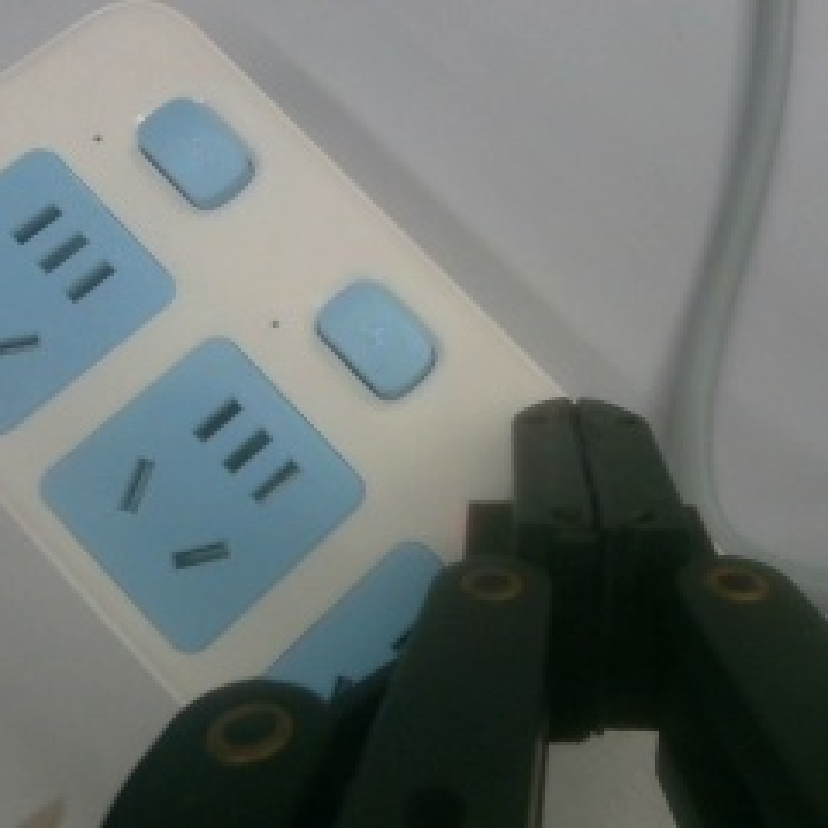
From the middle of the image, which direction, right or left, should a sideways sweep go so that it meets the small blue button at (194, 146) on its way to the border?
left
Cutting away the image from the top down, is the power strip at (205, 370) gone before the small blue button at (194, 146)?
no
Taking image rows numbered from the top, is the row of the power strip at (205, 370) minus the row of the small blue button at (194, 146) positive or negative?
positive
